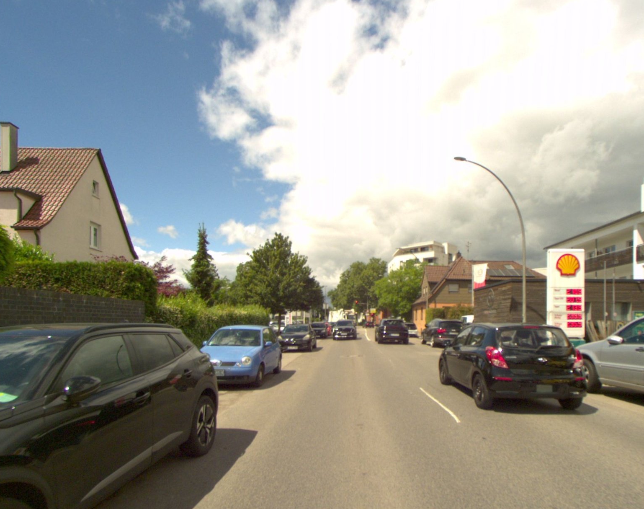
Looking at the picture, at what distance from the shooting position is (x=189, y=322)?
42.6 feet

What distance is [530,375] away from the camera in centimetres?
482

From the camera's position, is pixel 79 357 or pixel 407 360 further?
pixel 407 360

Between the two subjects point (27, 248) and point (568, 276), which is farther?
point (568, 276)

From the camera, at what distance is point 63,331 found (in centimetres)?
757

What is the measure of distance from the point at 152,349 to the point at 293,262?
96.7ft

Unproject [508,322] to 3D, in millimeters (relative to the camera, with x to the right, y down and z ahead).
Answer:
(10969, 3931, 21210)

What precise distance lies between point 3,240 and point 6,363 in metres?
6.27

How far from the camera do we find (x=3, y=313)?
6.38 meters

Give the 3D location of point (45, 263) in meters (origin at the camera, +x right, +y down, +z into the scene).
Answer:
(-8.63, 0.38, 12.87)

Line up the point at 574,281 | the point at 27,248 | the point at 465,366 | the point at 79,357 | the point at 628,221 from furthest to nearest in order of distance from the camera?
the point at 628,221, the point at 574,281, the point at 27,248, the point at 465,366, the point at 79,357

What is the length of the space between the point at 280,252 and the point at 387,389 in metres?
25.9

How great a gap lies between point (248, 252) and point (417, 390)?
2806cm

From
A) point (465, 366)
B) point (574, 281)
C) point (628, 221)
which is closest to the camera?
point (465, 366)

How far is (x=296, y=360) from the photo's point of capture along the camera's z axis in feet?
51.3

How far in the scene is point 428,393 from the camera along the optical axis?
7854 millimetres

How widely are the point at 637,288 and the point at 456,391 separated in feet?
65.8

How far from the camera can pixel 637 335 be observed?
256 inches

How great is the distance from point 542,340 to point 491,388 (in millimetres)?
1100

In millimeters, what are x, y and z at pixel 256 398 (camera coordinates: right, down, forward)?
(-1408, 3125, 8020)

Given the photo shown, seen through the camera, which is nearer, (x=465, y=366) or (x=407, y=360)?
(x=465, y=366)

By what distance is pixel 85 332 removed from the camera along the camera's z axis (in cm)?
820

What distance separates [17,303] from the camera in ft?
21.9
